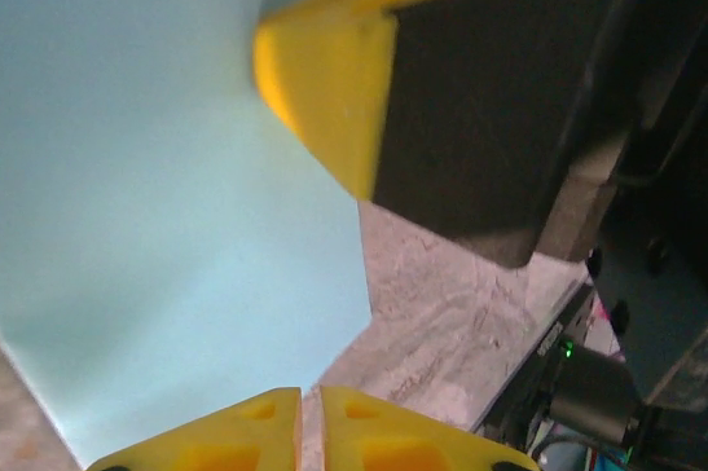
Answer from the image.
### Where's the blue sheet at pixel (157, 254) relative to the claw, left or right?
Left.

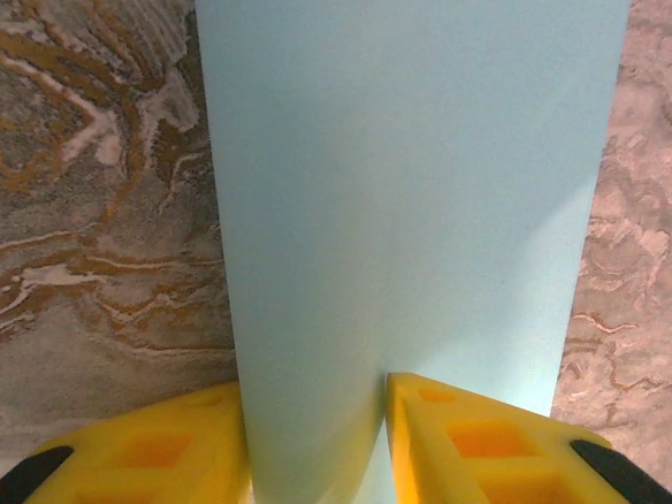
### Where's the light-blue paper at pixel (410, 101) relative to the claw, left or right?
Right.

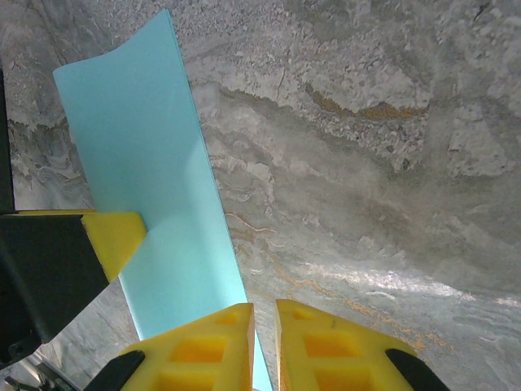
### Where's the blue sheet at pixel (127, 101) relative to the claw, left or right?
Left.

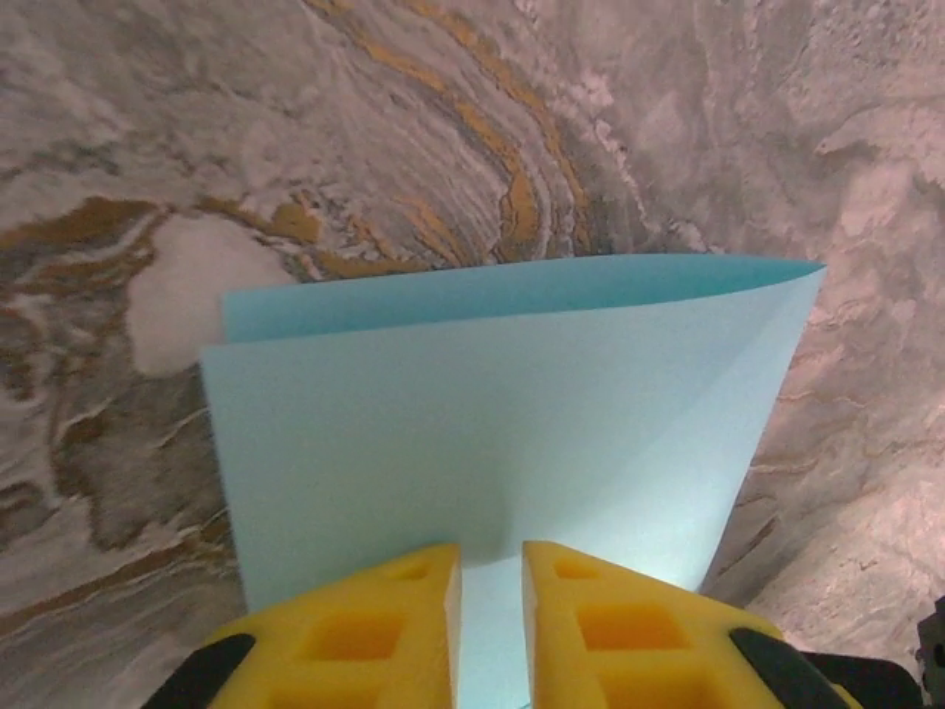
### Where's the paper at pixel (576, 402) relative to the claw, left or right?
Right.

